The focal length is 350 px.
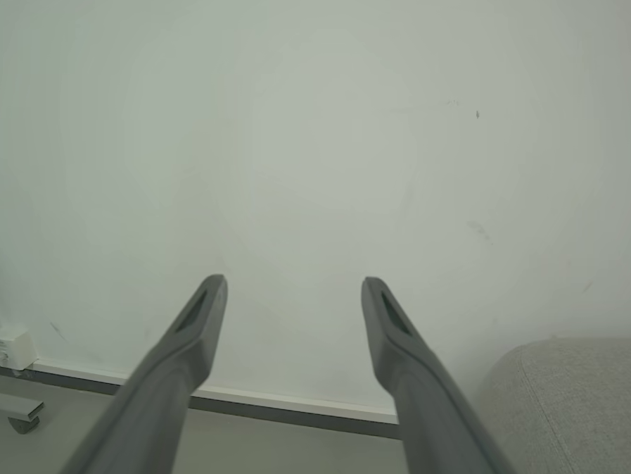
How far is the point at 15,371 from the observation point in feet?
2.641

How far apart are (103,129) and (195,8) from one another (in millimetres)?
258

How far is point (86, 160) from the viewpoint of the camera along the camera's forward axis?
618mm

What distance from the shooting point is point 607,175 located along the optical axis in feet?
1.541

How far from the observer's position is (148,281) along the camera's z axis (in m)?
0.673

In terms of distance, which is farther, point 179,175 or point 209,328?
point 179,175

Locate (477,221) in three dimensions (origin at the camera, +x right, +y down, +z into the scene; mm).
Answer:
(240, -22, 520)

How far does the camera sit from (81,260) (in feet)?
2.265

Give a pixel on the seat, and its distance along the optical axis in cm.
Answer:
[617, 413], 29.3 cm

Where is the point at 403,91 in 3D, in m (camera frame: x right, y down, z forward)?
(0.119, -0.199, 0.490)

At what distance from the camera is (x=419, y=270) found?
0.559m

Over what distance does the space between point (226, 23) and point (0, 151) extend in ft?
1.771

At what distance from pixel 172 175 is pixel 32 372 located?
69.5 centimetres

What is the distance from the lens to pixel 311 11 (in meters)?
0.483

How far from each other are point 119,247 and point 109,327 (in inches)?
8.32

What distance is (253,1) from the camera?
1.615ft

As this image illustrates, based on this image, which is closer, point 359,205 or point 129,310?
point 359,205

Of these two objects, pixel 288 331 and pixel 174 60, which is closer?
pixel 174 60
